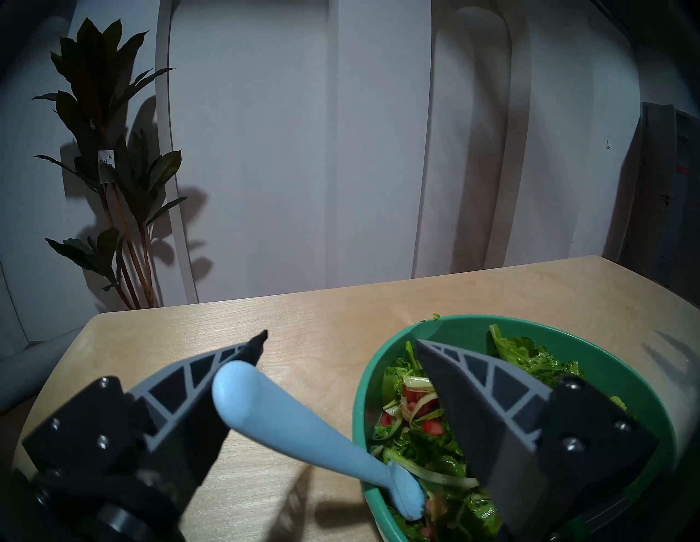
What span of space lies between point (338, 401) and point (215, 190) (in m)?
1.394

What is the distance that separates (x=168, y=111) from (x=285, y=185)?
67.6 cm

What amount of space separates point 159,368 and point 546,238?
2.525m

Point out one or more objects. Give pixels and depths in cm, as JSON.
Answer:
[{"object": "pale blue utensil", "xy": [288, 420], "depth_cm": 7.9}, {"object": "salad", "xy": [417, 446], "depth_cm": 15.3}, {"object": "green bowl", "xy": [454, 325], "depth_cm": 23.9}, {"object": "bare tabletop", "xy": [322, 314], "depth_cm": 38.9}]

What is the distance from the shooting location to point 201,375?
0.275ft

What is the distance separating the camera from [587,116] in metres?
1.681

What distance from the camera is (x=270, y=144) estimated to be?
1.339 m

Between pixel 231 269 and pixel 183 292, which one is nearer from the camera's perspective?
pixel 183 292

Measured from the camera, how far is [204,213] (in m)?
1.371

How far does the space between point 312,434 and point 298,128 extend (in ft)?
4.944

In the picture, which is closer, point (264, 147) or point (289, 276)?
point (264, 147)

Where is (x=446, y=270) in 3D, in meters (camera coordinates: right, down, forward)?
(0.793, 0.012, 2.014)

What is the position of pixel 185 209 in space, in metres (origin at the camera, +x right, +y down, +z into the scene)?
(-0.833, -0.318, 1.337)

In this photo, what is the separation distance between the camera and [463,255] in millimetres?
2012

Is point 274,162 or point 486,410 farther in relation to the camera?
point 274,162

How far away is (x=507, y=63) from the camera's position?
1.541 meters

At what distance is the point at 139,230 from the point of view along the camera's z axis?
3.508 ft

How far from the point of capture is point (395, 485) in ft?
0.376
